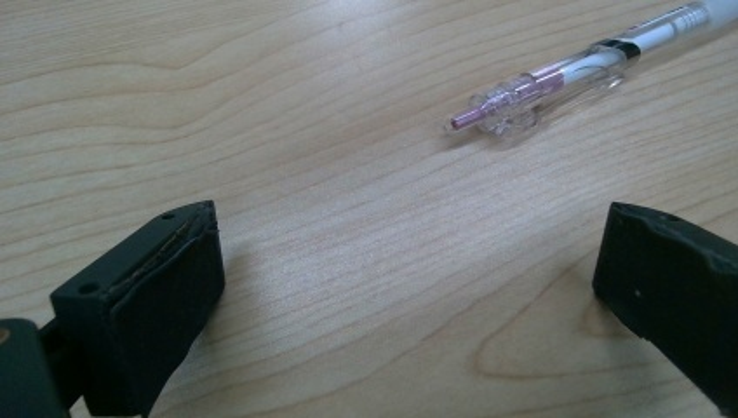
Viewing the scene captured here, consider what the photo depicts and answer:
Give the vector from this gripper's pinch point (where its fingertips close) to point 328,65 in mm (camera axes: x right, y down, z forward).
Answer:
(-23, -55, 12)

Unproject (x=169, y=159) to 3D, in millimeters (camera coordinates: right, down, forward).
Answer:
(-59, -15, 111)

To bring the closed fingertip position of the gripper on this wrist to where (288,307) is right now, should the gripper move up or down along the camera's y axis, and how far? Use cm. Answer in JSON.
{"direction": "down", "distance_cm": 1.7}

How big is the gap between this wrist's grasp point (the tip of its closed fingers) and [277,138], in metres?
0.047

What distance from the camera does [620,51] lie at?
113 millimetres

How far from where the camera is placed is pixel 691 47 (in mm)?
127

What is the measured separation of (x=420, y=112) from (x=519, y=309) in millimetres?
64

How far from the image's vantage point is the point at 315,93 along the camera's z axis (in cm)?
12.1

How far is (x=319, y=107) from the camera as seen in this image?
11.9cm

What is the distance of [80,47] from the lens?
0.427ft

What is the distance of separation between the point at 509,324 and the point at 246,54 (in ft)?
0.383

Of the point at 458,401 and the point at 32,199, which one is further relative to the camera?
the point at 32,199

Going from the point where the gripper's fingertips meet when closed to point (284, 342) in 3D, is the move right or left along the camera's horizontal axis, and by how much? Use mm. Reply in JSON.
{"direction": "left", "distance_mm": 30}

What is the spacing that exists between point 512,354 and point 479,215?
0.036 m

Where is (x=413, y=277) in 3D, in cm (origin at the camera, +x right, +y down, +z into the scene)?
(1.1, 1.7, 9.7)

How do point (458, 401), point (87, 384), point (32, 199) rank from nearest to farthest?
point (87, 384)
point (458, 401)
point (32, 199)

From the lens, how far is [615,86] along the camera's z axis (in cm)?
12.1

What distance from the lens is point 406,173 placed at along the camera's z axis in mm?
109

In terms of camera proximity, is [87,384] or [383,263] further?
[383,263]

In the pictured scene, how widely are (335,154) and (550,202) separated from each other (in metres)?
0.063

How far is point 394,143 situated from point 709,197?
9.0 centimetres

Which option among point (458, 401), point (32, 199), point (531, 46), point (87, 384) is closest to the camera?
point (87, 384)

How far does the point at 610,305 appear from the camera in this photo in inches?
3.53

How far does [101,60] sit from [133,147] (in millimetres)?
41

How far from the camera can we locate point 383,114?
4.62 inches

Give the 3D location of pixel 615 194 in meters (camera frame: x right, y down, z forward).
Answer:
(0.069, -0.004, 0.105)

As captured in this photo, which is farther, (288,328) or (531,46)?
(531,46)
